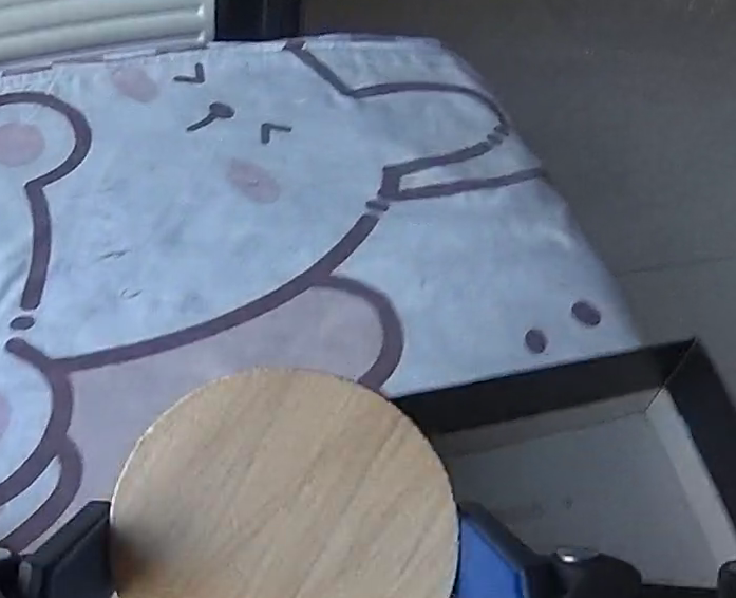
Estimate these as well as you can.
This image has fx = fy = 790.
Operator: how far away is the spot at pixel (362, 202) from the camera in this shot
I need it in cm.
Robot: 50.1 centimetres.
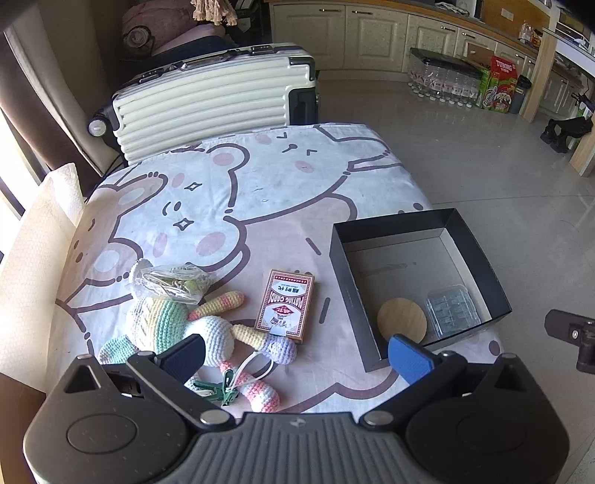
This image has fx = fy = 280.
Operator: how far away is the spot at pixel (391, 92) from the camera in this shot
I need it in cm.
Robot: 113.4 centimetres.
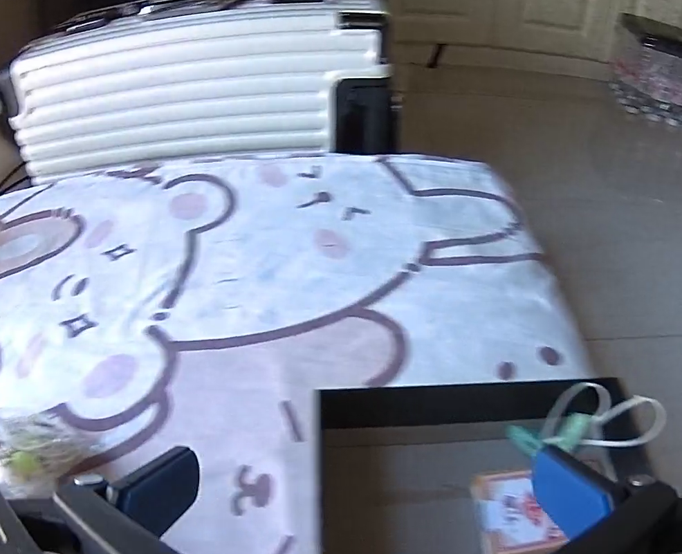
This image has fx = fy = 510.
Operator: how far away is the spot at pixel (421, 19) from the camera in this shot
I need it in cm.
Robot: 124.6 centimetres.
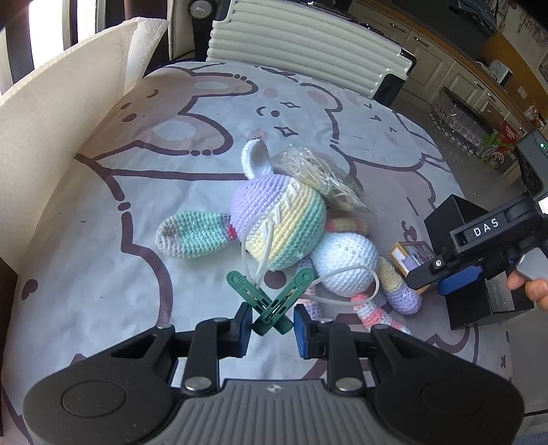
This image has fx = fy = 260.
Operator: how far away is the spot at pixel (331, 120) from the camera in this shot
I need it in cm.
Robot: 41.6 centimetres.
